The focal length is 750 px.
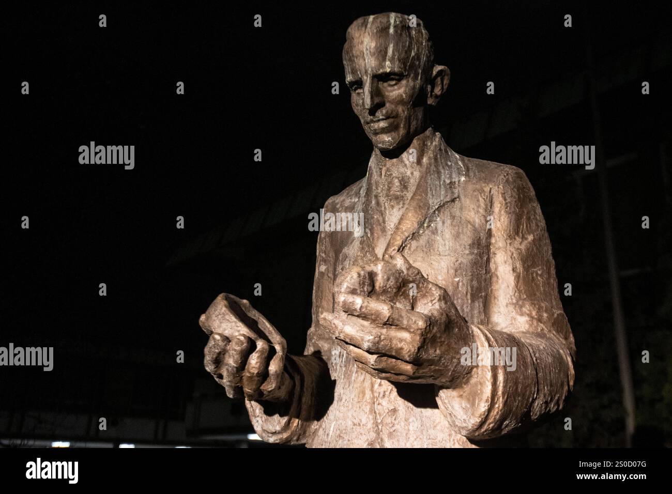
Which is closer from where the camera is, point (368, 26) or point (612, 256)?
point (368, 26)

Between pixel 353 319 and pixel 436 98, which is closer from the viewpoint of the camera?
pixel 353 319

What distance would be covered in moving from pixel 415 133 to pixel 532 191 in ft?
1.58

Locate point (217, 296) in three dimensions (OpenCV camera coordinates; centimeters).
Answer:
(-40, 17, 251)

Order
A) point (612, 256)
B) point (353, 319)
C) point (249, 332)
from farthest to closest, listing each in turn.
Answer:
1. point (612, 256)
2. point (249, 332)
3. point (353, 319)

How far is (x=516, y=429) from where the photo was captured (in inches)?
88.1

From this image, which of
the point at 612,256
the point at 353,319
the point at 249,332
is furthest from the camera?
the point at 612,256

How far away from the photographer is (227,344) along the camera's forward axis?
2.35 metres

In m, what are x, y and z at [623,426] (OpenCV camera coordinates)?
(3.19, 1.99, 8.34)

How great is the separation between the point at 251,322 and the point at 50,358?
19.4 ft

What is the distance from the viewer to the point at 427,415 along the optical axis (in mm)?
2445

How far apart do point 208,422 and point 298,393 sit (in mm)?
7979

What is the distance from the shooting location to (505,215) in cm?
262

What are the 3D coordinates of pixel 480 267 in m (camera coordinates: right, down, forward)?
(0.50, 0.07, 2.57)

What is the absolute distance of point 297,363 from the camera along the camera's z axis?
271 cm

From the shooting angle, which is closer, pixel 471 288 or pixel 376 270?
pixel 376 270

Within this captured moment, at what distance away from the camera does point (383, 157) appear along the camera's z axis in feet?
9.16

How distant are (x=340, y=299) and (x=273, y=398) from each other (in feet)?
2.30

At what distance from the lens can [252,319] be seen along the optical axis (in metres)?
2.54

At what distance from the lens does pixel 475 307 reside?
253cm

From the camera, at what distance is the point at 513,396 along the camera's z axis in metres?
2.14

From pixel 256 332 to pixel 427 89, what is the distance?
1.06 metres
